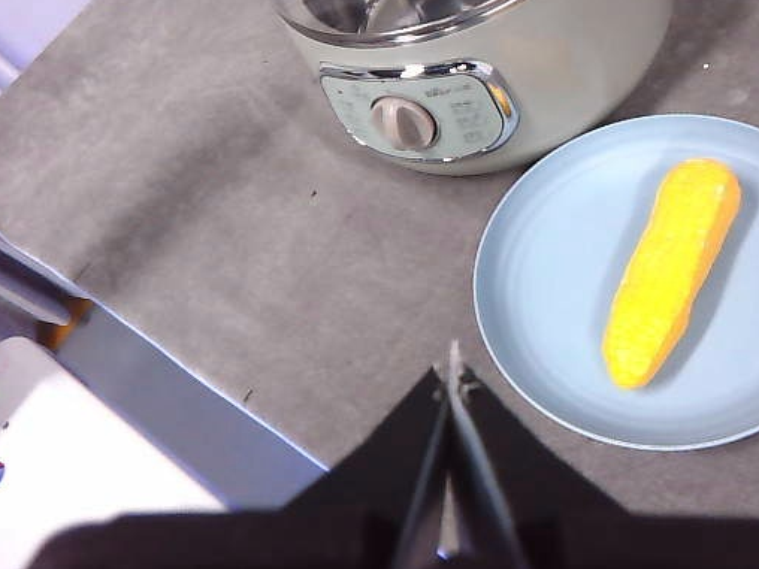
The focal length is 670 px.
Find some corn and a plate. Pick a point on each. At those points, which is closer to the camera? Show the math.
Corn: at (670, 269), depth ≈ 34.2 cm
Plate: at (544, 269), depth ≈ 40.4 cm
Comparison: 34.2 < 40.4
Answer: corn
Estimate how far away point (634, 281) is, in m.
0.348
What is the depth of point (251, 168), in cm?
54.8
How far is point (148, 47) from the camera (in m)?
0.696
